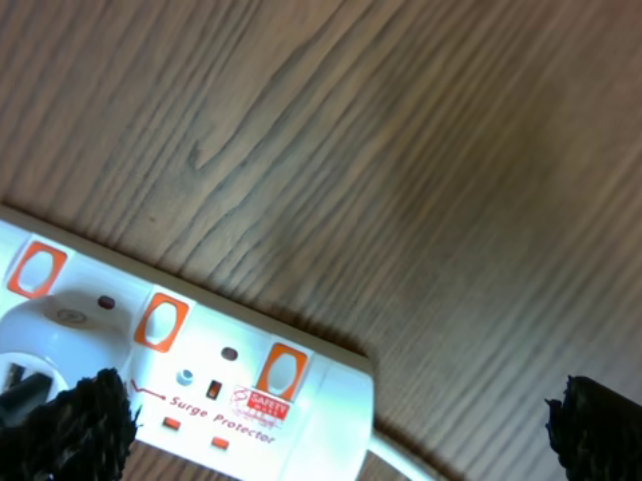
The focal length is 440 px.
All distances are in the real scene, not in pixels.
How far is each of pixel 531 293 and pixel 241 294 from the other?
5.33 inches

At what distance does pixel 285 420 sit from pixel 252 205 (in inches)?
3.70

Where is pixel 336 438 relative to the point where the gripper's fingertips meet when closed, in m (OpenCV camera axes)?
(0.000, 0.050, 0.089)

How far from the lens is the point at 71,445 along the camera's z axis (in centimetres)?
7.7

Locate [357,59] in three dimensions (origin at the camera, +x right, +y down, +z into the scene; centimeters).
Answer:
(1.6, -7.9, 18.7)

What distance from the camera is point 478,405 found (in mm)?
205

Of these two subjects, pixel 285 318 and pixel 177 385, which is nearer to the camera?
pixel 177 385

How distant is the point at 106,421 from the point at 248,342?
0.096 m

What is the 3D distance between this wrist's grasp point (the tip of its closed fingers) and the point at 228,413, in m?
0.107

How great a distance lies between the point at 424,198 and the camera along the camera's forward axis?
0.194 metres

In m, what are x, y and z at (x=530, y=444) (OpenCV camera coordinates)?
(0.103, 0.101, 0.206)

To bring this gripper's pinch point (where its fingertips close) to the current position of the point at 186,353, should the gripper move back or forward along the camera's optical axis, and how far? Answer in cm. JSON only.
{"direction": "forward", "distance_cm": 8.8}

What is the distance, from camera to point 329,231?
0.198m

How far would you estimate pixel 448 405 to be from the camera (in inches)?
8.10

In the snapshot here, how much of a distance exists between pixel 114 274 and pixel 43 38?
108 millimetres

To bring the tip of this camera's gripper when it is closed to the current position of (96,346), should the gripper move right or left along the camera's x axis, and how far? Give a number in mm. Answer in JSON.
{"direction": "left", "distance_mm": 85}

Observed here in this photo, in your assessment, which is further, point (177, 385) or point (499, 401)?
point (499, 401)

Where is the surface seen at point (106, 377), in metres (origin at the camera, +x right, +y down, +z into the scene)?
(-0.042, 0.027, 0.089)

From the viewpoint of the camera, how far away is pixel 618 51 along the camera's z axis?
0.589 feet

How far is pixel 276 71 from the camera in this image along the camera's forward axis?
0.625 ft

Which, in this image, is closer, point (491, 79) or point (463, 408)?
point (491, 79)

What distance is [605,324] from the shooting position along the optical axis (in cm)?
19.6

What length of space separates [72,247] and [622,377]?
0.847 feet

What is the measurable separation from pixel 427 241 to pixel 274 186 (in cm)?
7.3

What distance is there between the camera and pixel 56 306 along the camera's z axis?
6.52 inches
